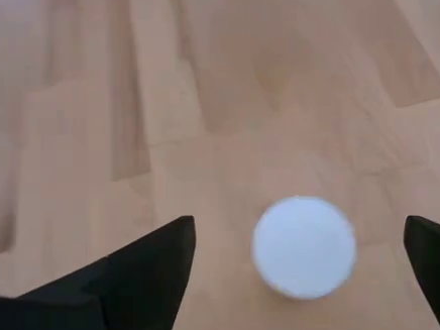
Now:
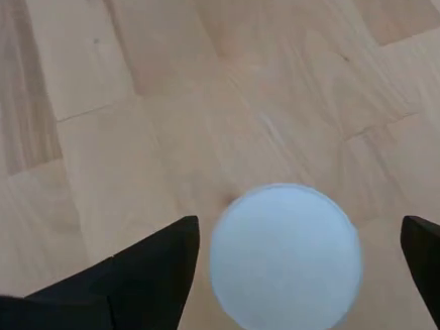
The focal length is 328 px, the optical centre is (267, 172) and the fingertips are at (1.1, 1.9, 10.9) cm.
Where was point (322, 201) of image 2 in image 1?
[332, 211]
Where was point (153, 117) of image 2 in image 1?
[218, 149]
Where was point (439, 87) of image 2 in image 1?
out of view
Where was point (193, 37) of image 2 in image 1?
[252, 93]
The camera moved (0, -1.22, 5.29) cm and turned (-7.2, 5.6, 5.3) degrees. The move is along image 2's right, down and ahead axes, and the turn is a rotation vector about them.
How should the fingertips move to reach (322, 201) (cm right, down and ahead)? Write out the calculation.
Match in image 1: (332, 211)
Lens distortion: small
Corrected for the turn = (332, 211) rotated by (7.2, -5.6, -5.3) degrees = (300, 165)
Parallax in y = 165 − 201 = -36 px
Pixels from centre = 165 − 172 = -7 px
Depth = (focal length × move down − pixels from centre × move ahead) / parallax = (328 × (-1.22) − (-7) × 5.29) / (-36) = (-400.16 − (-37.03)) / (-36) = -363.13 / (-36) = 10.1 cm
Right of the camera = (x − centre x) × depth / focal length = (322 − 267) × 10.1 / 328 = 1.7 cm
Down from the camera = (y − centre y) × depth / focal length = (201 − 172) × 10.1 / 328 = 0.9 cm
Offset = (right, down, depth) − fingertips = (1.7, 0.9, 10.1) − (1.1, 1.9, 10.9) = (0.6, -1.0, -0.8) cm
Is that point where the fingertips would close? maybe
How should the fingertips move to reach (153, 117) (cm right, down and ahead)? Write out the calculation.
Match in image 1: (218, 149)
Lens distortion: small
Corrected for the turn = (218, 149) rotated by (7.2, -5.6, -5.3) degrees = (180, 112)
Parallax in x = 180 − 153 = 27 px
Pixels from centre = 180 − 267 = -87 px
Depth = (focal length × move right − pixels from centre × move ahead) / parallax = (328 × 0 − (-87) × 5.29) / 27 = (0 − (-460.23)) / 27 = 460.23 / 27 = 17.0 cm
Right of the camera = (x − centre x) × depth / focal length = (153 − 267) × 17.0 / 328 = -5.9 cm
Down from the camera = (y − centre y) × depth / focal length = (117 − 172) × 17.0 / 328 = -2.9 cm
Offset = (right, down, depth) − fingertips = (-5.9, -2.9, 17.0) − (1.1, 1.9, 10.9) = (-7.0, -4.8, 6.1) cm
Is that point where the fingertips would close? no
